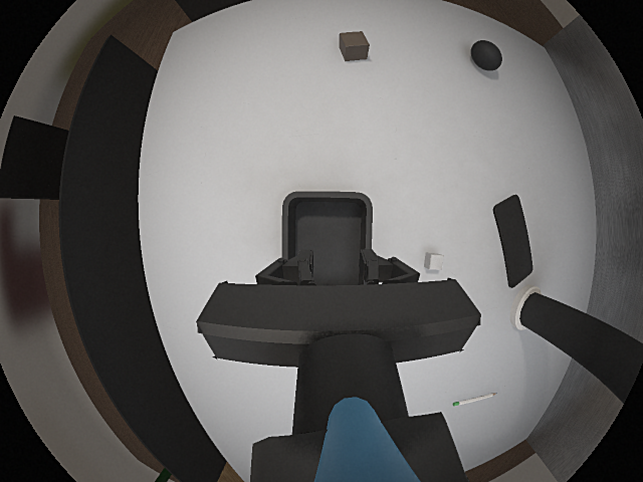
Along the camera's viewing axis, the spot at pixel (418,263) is 28.2 cm out.
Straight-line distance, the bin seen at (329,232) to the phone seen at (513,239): 31.8 cm.
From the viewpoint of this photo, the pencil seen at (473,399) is 28.8 cm away.
